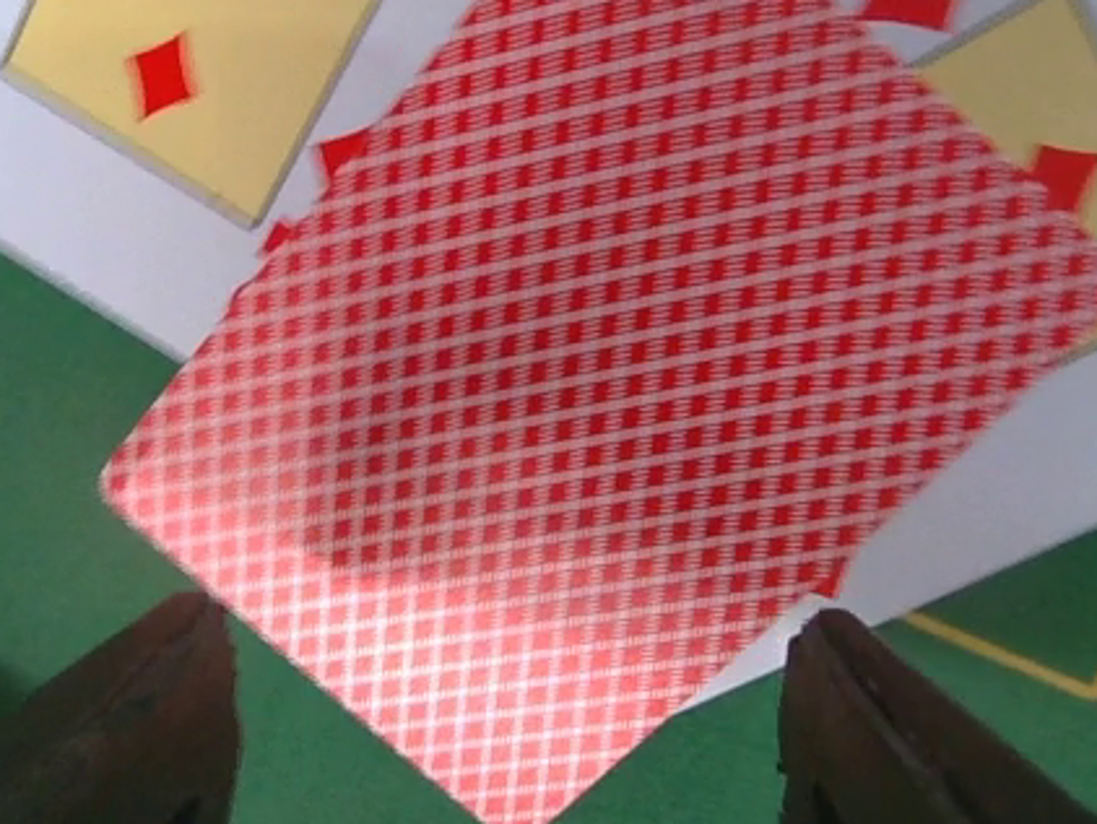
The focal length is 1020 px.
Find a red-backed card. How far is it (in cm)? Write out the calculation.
Pixel: (666, 287)
Edges: (313, 673), (883, 50)
Size in pixels = sqrt((883 - 313)^2 + (673 - 50)^2) = 844 px
Real size: about 8.7 cm
Depth = focal length * real size / size in pixels = 1020 * 8.7 / 844 = 10.5 cm
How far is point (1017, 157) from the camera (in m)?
0.092
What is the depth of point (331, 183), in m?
0.101
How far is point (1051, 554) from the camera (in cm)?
9.9
